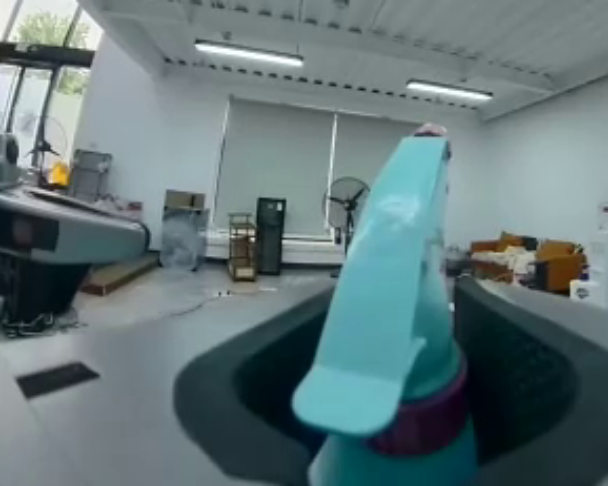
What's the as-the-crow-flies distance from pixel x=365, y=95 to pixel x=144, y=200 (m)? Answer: 3.79
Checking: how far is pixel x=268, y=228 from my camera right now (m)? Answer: 4.52
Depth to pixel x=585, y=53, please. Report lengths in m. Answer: 2.05
